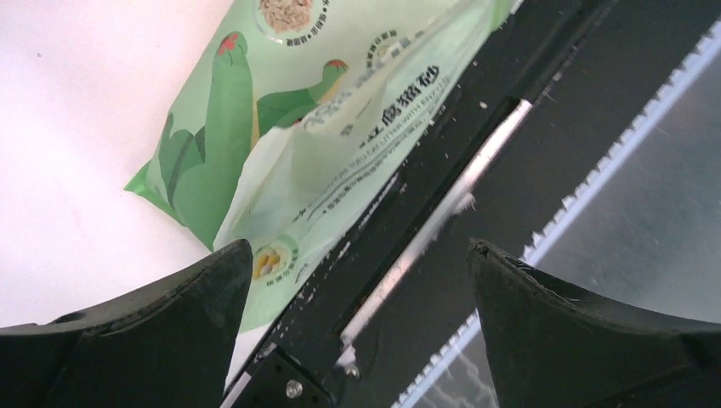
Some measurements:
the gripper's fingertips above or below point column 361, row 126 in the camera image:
below
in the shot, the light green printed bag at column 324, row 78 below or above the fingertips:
above
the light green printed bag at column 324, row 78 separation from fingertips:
0.141 m
